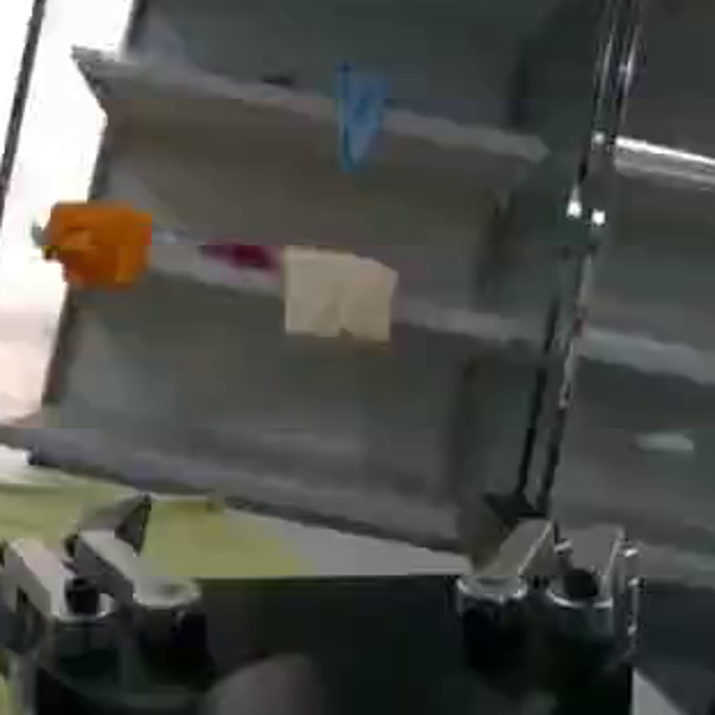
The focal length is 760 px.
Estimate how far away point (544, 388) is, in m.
1.233
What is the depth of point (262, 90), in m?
1.380
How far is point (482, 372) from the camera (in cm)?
168.5
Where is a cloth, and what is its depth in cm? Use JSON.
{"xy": [338, 283], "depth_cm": 134.9}
